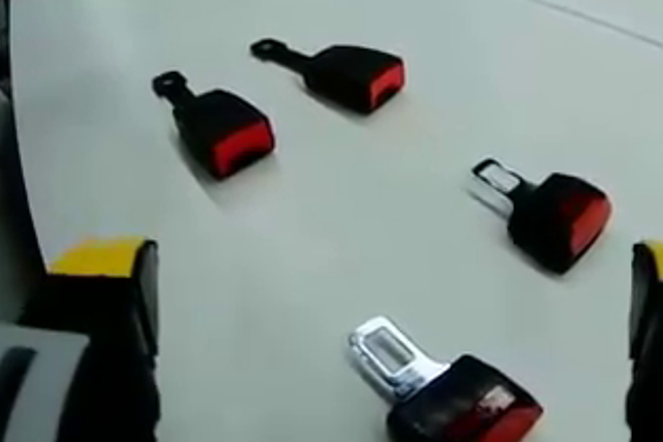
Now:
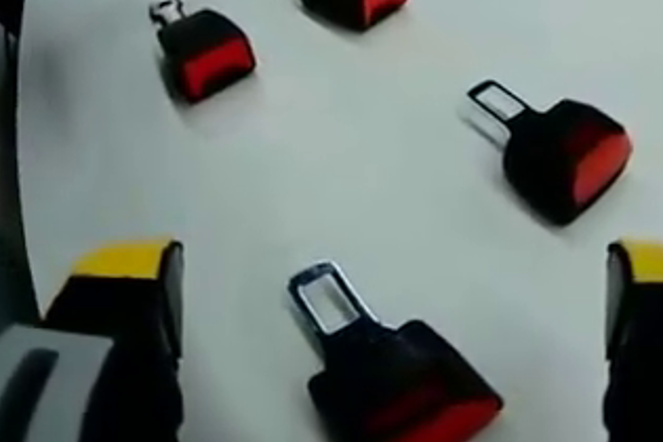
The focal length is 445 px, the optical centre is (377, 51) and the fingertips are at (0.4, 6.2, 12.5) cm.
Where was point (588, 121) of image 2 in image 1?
[576, 189]
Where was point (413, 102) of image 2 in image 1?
[420, 178]
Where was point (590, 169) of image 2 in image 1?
[582, 228]
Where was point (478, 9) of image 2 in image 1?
[466, 92]
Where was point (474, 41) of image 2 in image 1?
[468, 120]
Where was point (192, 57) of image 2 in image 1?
[220, 139]
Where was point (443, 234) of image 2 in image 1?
[466, 288]
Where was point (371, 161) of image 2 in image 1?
[395, 230]
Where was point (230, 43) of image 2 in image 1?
[253, 125]
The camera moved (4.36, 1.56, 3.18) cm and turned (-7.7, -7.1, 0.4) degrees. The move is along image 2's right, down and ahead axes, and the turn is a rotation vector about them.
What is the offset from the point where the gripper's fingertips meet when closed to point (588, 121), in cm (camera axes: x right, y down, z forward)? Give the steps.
Same point in image 1: (576, 189)
Lens distortion: too large to triangulate
Depth ≈ 18.1 cm
Right of the camera ≈ 9.4 cm
Down from the camera ≈ 3.1 cm
From the fingertips = (right, down, depth) − fingertips = (9.4, 3.1, 18.1) − (0.4, 6.2, 12.5) = (9.0, -3.1, 5.6) cm
Between the fingers? no
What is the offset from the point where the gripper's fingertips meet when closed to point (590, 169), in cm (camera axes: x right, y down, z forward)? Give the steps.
Same point in image 1: (582, 228)
Lens distortion: too large to triangulate
Depth ≈ 16.5 cm
Right of the camera ≈ 8.8 cm
Down from the camera ≈ 4.9 cm
From the fingertips = (right, down, depth) − fingertips = (8.8, 4.9, 16.5) − (0.4, 6.2, 12.5) = (8.4, -1.3, 4.0) cm
Between the fingers? no
